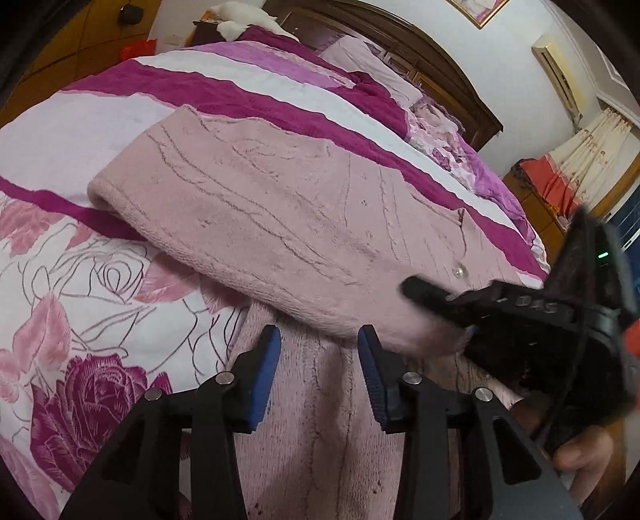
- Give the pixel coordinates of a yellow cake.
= can't see any yellow cake
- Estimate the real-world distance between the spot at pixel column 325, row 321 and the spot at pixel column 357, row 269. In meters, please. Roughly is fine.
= 0.05
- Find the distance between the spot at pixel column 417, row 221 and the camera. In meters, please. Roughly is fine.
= 0.29
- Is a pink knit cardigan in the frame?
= yes
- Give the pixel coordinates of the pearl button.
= column 458, row 272
